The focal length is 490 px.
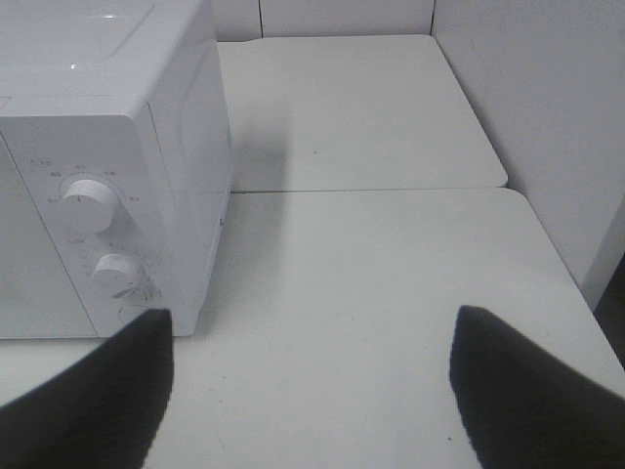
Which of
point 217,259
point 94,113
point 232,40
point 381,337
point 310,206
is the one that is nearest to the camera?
point 94,113

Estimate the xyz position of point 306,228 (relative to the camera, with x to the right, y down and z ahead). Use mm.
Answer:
(-8, 15, 605)

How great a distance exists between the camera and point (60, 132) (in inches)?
12.92

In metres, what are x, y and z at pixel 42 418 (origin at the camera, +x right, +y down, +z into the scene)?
(-0.039, 0.029, 0.071)

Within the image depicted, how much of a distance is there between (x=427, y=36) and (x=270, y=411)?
0.915 metres

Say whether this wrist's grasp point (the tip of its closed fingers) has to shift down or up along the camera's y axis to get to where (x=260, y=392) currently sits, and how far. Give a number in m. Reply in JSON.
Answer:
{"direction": "down", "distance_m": 0.127}

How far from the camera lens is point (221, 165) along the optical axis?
585 millimetres

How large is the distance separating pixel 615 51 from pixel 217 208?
42.6cm

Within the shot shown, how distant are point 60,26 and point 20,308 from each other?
0.838 ft

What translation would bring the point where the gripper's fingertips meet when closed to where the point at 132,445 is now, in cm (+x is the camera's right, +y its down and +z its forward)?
(-3.5, 1.3, -2.5)

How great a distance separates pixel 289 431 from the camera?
1.343 ft

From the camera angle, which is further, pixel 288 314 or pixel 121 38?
pixel 288 314

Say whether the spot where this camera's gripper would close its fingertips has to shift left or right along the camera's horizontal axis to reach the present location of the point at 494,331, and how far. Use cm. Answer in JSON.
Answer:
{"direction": "right", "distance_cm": 3.8}

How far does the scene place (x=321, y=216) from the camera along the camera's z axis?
0.622 m

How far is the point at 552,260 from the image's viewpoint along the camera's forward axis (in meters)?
0.554

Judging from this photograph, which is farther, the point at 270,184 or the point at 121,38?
the point at 270,184

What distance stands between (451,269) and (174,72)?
35.3 cm

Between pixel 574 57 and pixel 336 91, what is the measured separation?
1.453ft

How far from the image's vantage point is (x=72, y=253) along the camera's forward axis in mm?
399

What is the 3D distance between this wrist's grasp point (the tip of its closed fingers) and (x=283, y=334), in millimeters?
376

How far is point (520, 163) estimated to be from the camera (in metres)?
0.659

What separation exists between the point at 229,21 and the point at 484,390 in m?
1.120

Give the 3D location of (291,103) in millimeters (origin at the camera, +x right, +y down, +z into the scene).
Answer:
(-37, -199, 861)

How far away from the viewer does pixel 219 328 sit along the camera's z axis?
49.3 centimetres

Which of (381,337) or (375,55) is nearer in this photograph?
(381,337)

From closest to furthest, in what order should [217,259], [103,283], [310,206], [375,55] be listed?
[103,283] → [217,259] → [310,206] → [375,55]

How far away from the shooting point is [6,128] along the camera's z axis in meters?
0.327
